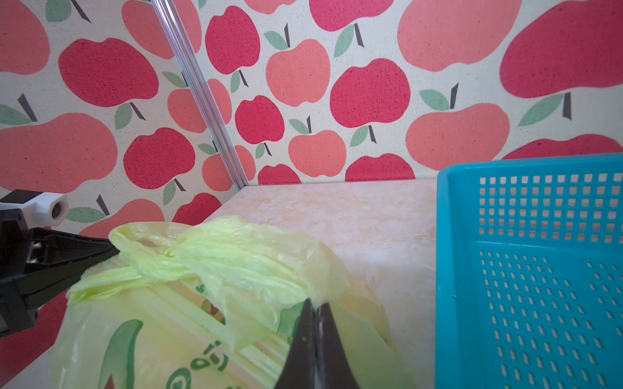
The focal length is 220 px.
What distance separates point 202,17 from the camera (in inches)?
23.17

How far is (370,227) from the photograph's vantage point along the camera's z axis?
1.337 feet

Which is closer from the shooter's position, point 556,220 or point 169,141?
point 556,220

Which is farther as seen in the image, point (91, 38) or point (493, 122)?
point (91, 38)

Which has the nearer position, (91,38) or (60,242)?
(60,242)

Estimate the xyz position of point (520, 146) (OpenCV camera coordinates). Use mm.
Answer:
(403, -70, 429)

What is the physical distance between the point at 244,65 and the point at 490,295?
684mm

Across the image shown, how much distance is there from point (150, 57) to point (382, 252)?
0.724m

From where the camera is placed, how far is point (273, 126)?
656 mm

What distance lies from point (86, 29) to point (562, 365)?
890 mm

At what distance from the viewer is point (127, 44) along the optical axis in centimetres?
53.3

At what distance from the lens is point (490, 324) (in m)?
0.226

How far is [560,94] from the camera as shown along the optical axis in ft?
1.229

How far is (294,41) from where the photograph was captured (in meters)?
0.522

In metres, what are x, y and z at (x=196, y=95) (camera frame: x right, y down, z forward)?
(-0.370, -0.261, 0.679)

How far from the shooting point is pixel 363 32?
1.501 feet

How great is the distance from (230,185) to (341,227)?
1.706 feet
